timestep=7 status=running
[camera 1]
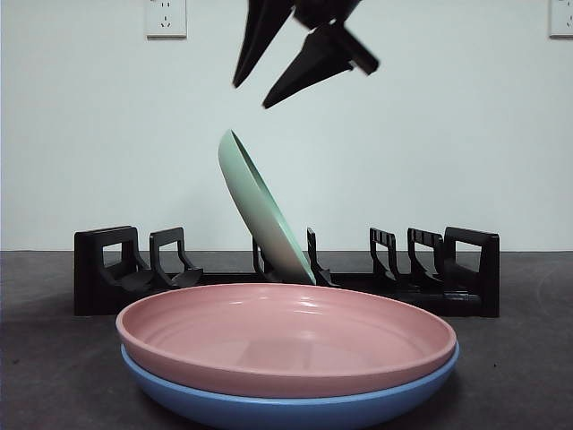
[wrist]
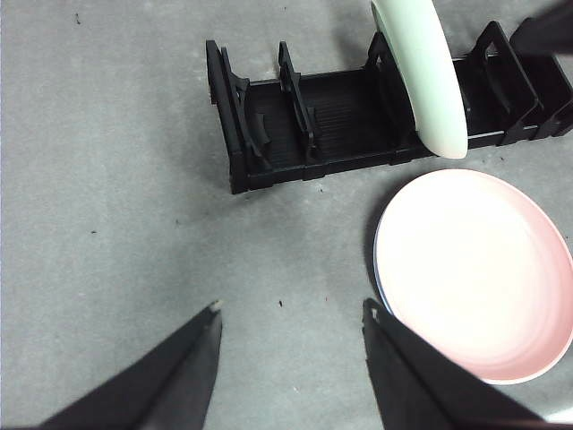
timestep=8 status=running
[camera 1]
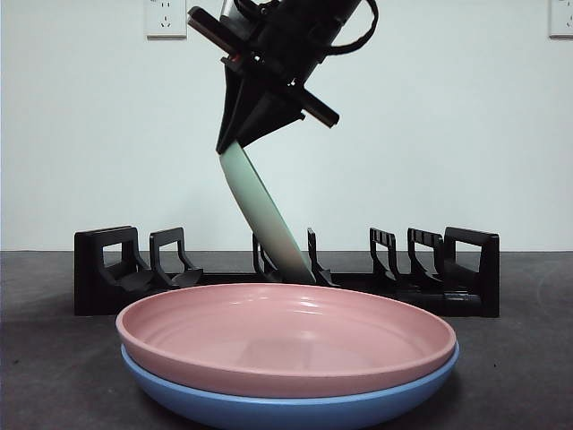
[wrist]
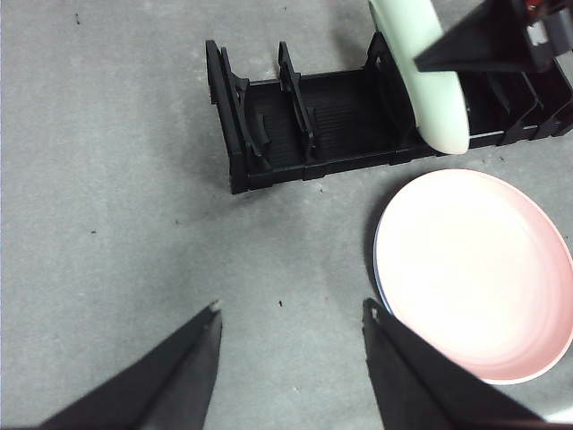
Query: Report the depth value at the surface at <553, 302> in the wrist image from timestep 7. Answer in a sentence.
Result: The surface at <553, 302> in the wrist image from timestep 7 sits about 390 mm away.
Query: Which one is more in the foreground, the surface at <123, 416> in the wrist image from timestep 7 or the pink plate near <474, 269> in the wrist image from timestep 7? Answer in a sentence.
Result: I'd say the surface at <123, 416> in the wrist image from timestep 7.
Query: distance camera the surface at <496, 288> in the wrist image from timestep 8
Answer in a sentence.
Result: It's roughly 398 mm from the lens.
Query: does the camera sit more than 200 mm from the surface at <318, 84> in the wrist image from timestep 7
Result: yes
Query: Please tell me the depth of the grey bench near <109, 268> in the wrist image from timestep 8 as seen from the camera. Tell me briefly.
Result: Looks like 364 mm.
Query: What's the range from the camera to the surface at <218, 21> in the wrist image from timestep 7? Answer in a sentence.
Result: That's 480 mm.
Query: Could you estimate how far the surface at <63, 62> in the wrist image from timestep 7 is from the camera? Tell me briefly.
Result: Close to 432 mm.
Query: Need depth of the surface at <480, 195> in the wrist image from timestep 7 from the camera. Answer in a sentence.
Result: Its depth is about 432 mm.
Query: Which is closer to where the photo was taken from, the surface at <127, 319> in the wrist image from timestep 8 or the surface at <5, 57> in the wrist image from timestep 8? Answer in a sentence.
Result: That would be the surface at <127, 319> in the wrist image from timestep 8.
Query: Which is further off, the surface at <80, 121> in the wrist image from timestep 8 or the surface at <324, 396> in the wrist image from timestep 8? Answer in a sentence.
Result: The surface at <80, 121> in the wrist image from timestep 8 is more distant.
